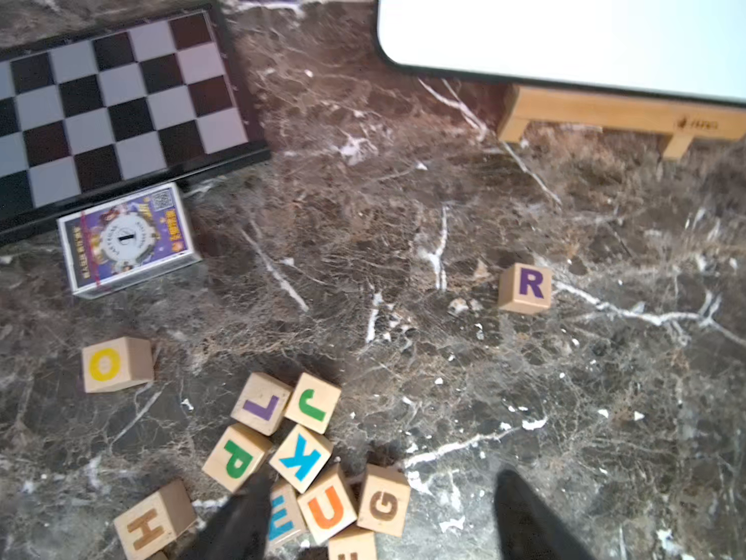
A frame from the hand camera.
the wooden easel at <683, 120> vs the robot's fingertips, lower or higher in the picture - Higher
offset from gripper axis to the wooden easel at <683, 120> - 24.2 cm to the right and 8.1 cm up
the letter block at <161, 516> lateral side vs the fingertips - Left
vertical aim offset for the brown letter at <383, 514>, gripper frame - 12.9 cm down
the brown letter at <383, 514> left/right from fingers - 0.4 cm to the right
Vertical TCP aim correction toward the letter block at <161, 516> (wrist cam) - Down
